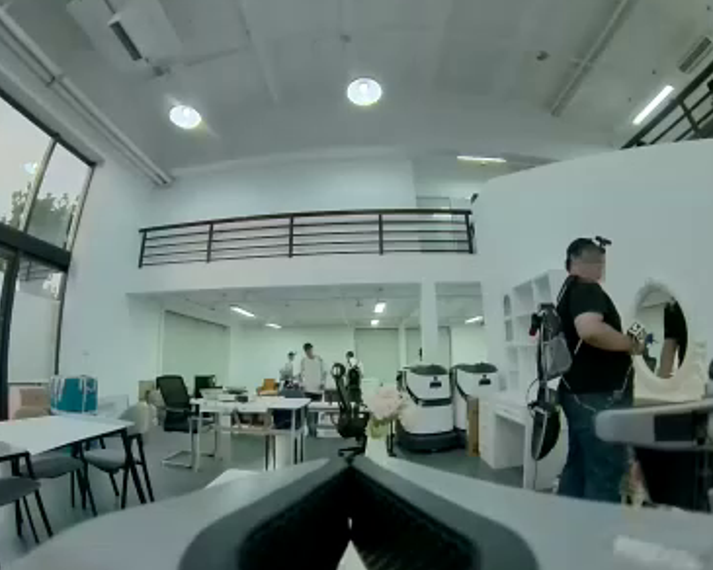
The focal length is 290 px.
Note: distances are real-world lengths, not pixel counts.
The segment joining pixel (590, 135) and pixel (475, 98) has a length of 2.60 meters.
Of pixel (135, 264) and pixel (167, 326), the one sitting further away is pixel (167, 326).
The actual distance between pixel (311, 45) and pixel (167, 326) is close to 5.98 meters.
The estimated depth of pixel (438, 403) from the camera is 3.31 meters.
